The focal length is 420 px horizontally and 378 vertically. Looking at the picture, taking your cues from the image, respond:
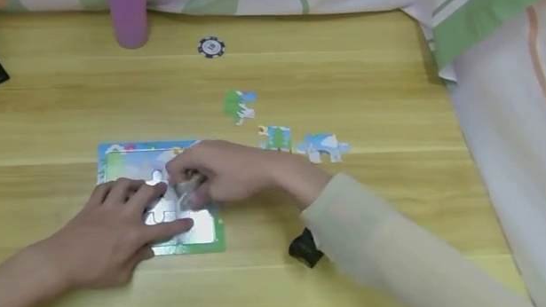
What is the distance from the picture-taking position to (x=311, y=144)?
1.902 feet

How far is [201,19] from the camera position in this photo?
614mm

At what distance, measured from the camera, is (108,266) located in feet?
1.339

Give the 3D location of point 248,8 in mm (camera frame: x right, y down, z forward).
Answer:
(-33, -233, 597)

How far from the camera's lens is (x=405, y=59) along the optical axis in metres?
0.659

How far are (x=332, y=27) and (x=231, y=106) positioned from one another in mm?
220

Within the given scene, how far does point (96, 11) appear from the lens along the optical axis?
1.930 feet

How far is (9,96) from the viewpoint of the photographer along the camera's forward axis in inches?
20.15

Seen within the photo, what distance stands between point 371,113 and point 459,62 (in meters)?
0.141

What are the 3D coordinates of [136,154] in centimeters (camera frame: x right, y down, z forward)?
(-17.1, 0.3, 52.2)

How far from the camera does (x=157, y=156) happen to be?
1.731 feet

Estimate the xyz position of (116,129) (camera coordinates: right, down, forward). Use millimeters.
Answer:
(-201, -32, 528)

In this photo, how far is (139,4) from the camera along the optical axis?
1.652ft

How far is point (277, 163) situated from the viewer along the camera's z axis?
440 mm
